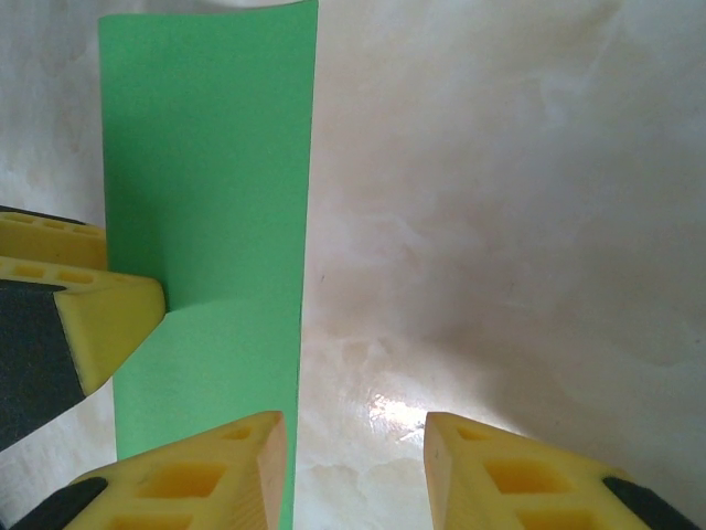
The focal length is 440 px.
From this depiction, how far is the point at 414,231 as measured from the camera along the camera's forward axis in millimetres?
108

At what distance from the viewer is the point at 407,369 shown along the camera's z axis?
0.114 metres

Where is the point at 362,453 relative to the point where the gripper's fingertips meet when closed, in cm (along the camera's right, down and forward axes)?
(0.2, 1.9, 3.4)

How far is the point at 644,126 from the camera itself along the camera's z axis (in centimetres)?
7.7

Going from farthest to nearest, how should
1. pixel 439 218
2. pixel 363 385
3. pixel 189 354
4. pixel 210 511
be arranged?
1. pixel 189 354
2. pixel 363 385
3. pixel 439 218
4. pixel 210 511

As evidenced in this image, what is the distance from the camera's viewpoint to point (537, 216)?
90 mm

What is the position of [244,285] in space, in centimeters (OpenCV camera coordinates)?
(-3.7, 0.5, 14.8)

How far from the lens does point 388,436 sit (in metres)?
0.121

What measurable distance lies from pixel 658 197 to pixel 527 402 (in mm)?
49

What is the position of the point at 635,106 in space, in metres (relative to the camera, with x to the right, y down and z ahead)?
(0.051, -0.029, 0.077)

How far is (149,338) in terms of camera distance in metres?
0.178

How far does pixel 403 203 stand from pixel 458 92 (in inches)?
1.12

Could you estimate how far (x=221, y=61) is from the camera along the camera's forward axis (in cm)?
14.1

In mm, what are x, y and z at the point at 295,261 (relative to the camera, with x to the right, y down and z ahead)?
(-18, -3, 135)

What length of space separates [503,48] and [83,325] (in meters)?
0.132

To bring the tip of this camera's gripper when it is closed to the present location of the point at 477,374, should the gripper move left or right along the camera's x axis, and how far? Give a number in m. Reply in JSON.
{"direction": "right", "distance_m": 0.029}

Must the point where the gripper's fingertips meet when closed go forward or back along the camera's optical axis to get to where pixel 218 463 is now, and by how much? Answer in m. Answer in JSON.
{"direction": "back", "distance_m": 0.023}

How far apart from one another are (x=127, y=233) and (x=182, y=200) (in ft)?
0.110

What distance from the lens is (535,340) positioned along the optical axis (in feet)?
0.306

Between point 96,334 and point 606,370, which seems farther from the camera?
point 96,334

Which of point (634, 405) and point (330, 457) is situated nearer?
point (634, 405)

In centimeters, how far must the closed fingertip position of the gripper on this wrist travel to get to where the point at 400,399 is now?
2.6

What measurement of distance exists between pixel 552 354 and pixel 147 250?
146 millimetres

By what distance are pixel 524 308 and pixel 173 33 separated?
0.482 ft

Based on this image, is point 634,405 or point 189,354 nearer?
point 634,405

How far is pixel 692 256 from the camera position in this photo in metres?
0.075

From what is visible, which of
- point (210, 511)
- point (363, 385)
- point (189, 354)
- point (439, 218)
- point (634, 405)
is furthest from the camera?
point (189, 354)
